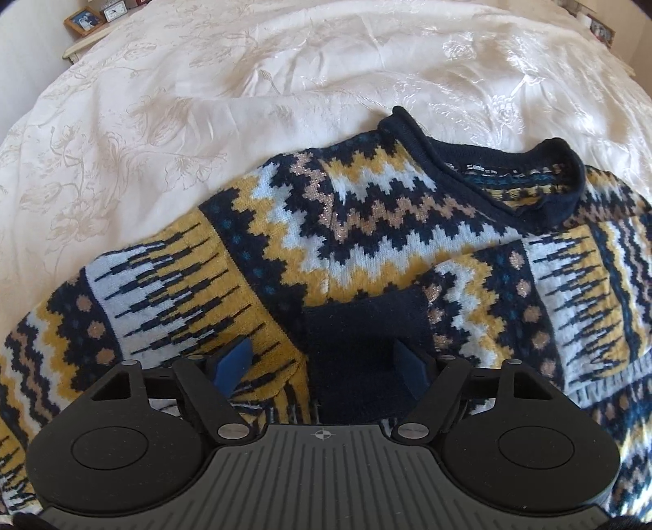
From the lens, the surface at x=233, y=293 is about 16.3 cm away.
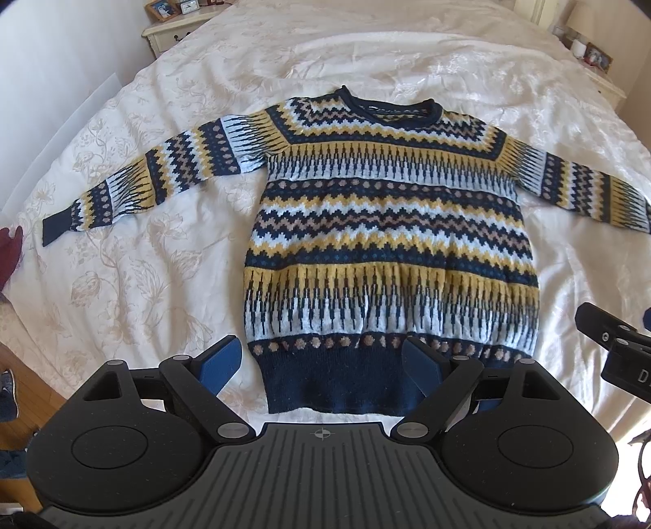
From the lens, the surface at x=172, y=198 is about 42.9 cm away.
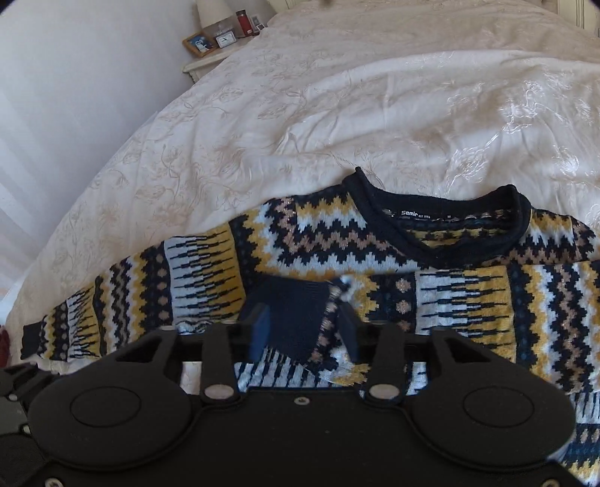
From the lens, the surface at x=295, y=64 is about 61.9 cm away.
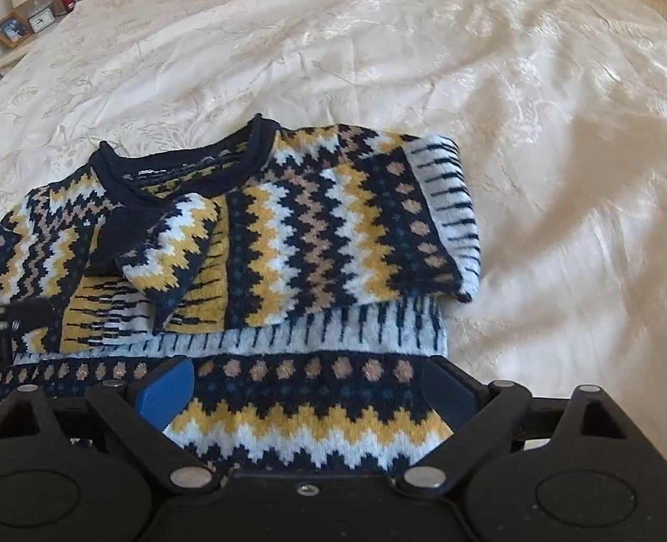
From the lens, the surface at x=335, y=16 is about 47.9 cm away.
